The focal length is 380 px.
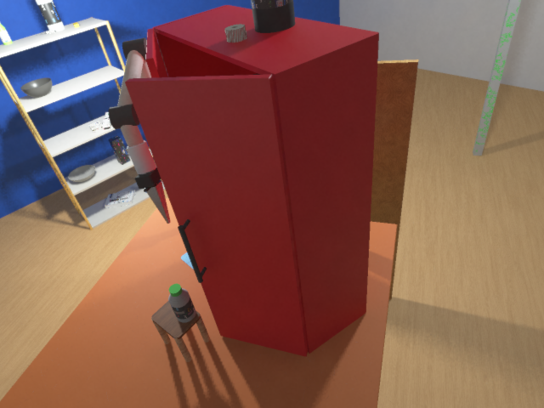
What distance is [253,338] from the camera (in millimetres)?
990

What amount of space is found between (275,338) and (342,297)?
20.0 cm

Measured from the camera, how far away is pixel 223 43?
2.204 ft

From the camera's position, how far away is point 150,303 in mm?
1161

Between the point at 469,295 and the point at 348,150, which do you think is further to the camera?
the point at 469,295

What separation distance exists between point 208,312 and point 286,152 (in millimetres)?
683

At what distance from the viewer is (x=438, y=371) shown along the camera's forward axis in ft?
5.468

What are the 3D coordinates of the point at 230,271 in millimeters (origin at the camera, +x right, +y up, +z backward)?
(-92, -149, -828)

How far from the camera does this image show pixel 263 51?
605 millimetres

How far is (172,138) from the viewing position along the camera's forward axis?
63.3 cm

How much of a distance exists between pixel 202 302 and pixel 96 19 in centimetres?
208.7

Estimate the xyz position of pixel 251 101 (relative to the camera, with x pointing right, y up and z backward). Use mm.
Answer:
(-31, 147, -543)

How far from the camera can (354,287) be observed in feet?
3.081

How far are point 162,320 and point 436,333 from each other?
1374 millimetres

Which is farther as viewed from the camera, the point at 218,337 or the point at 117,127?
the point at 218,337

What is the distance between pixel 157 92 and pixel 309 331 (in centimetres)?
64.9

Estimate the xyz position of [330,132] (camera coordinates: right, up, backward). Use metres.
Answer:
(0.096, 0.119, -0.634)

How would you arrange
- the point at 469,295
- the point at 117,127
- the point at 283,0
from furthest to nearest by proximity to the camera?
1. the point at 469,295
2. the point at 117,127
3. the point at 283,0

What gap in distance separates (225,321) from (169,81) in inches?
25.45

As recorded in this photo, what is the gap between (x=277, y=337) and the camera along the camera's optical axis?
949 mm

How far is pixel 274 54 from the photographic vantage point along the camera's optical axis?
58.4cm

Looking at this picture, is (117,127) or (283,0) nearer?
(283,0)

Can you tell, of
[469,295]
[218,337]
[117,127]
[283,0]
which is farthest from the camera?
[469,295]
